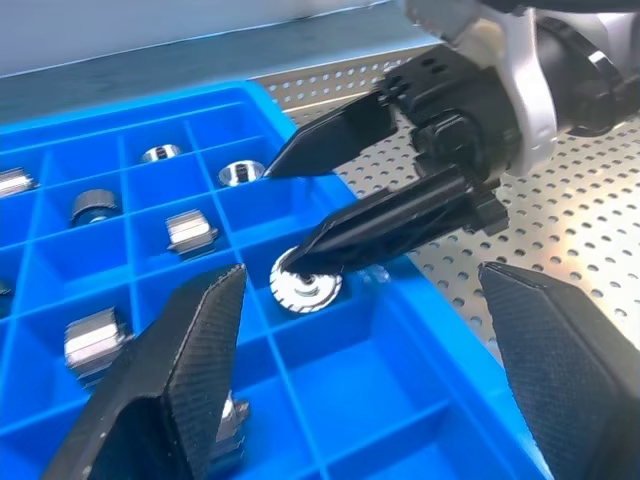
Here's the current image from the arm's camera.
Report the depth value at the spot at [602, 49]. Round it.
14 centimetres

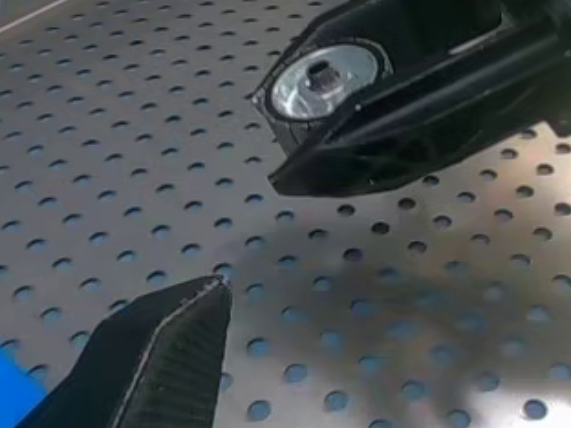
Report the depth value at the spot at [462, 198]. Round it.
25 centimetres

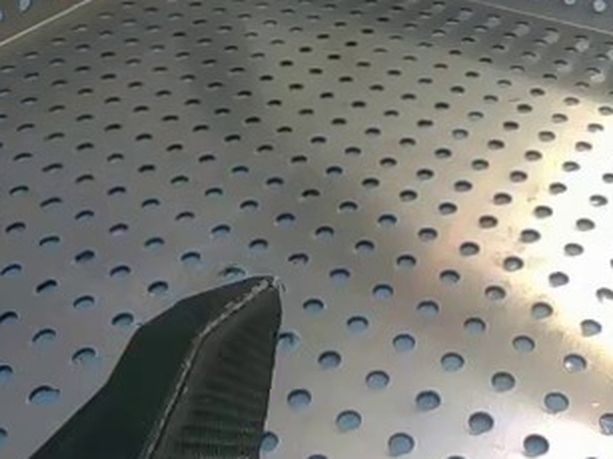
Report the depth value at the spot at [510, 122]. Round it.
30 centimetres

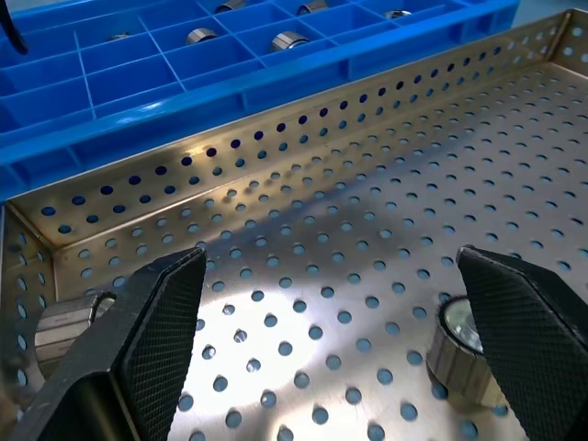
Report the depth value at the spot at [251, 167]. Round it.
24 centimetres

